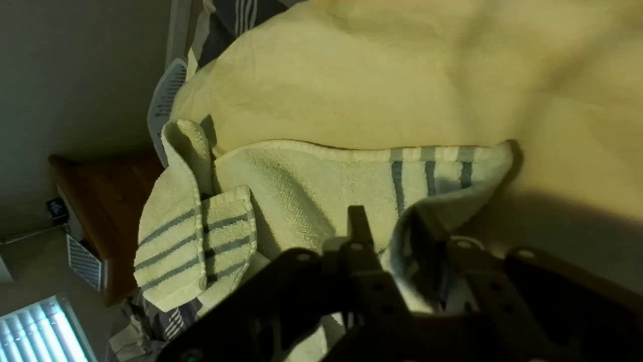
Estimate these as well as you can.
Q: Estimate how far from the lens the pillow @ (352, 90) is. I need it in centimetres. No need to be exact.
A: 24 cm
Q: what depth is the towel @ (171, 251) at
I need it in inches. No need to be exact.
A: 14 in
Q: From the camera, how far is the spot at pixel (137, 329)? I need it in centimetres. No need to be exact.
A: 102 cm
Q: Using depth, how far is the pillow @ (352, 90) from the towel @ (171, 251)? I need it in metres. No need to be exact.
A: 0.24 m
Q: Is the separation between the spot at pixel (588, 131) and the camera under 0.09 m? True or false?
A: False
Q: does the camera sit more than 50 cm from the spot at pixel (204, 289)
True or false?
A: False
